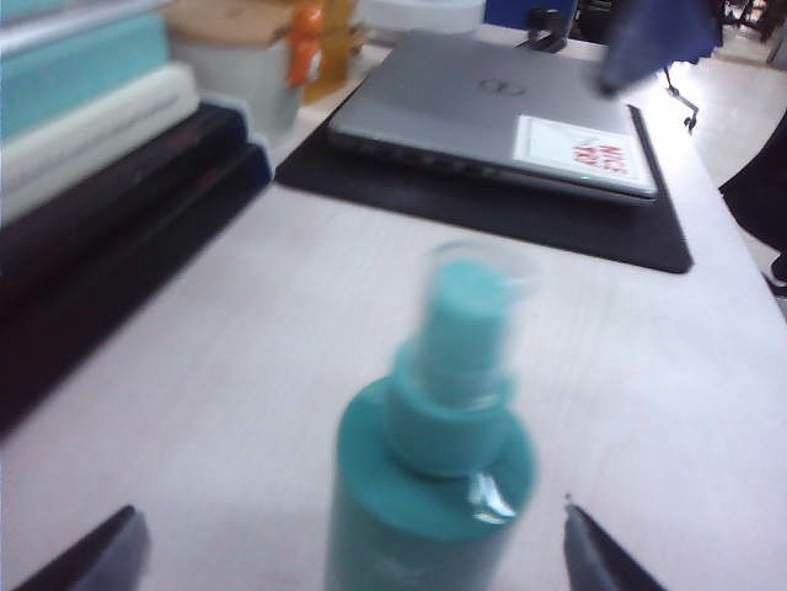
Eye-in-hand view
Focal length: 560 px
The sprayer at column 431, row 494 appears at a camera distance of 11.4 centimeters.
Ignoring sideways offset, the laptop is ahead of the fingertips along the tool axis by 39.8 centimeters.
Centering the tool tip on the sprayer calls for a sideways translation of 1.5 centimeters right.
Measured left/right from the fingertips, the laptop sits 7.6 centimeters right.
